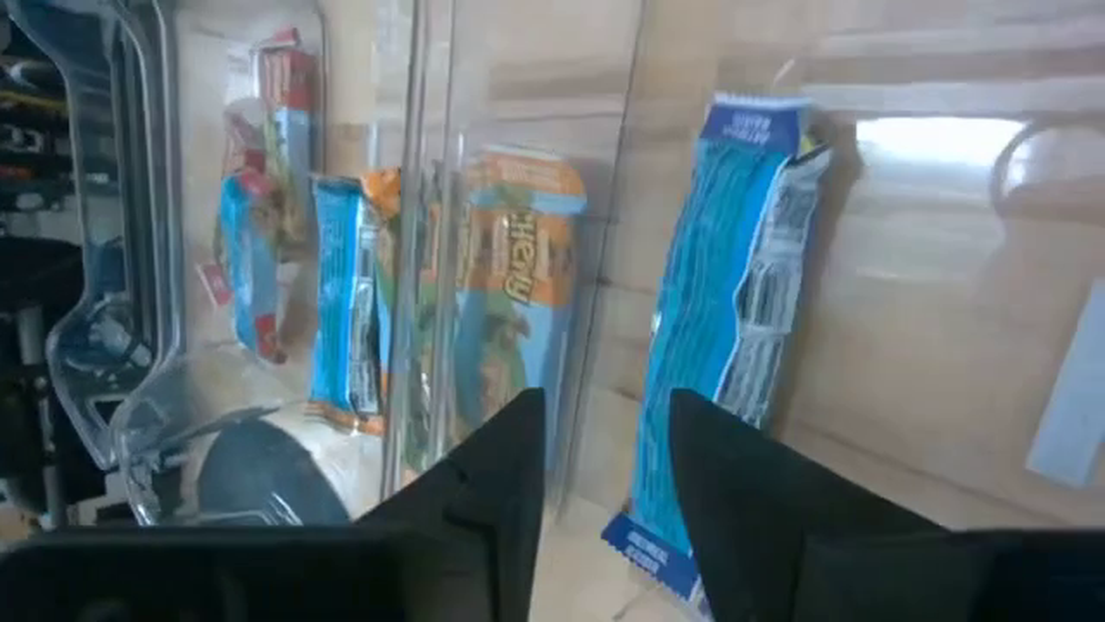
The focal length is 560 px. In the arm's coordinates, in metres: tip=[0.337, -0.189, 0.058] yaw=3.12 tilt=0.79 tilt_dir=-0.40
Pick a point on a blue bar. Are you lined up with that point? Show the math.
Blue bar: pixel (726, 329)
Where the gripper would land if it went straight down: (715, 375)
Gap right in the picture ≈ 0.002 m
Gap up in the picture ≈ 0.012 m
Picture right, in the arm's axes = (cos(yaw), sin(yaw)) = (cos(3.12), sin(3.12)) = (-1.000, 0.022)
Picture up, in the arm's axes = (-sin(yaw), cos(yaw)) = (-0.022, -1.000)
Move = gap right × picture right + gap up × picture up = 0.002 × (-1.000, 0.022) + 0.012 × (-0.022, -1.000) = (-0.002, -0.012) m
Goal = tip + move = (0.337, -0.189) + (-0.002, -0.012) = (0.335, -0.201) m
Distance to move = √((-0.002)² + (-0.012)²) = 0.012 m
Lined up (within 0.02 m)? 0.012 < 0.02, so yes
